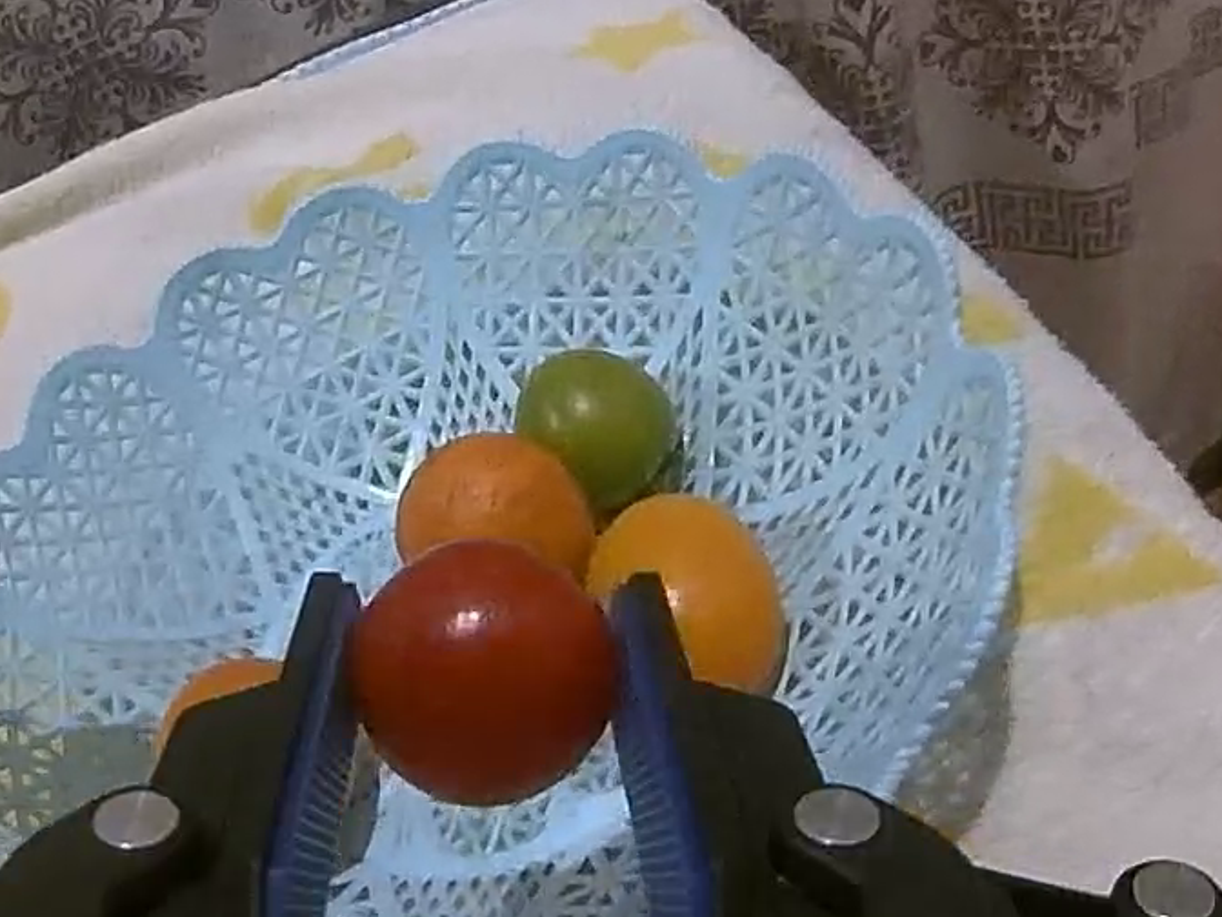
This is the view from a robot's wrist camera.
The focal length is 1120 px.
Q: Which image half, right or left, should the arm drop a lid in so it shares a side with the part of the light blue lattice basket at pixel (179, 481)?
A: left
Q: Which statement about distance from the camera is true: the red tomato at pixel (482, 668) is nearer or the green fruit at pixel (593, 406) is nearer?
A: the red tomato is nearer
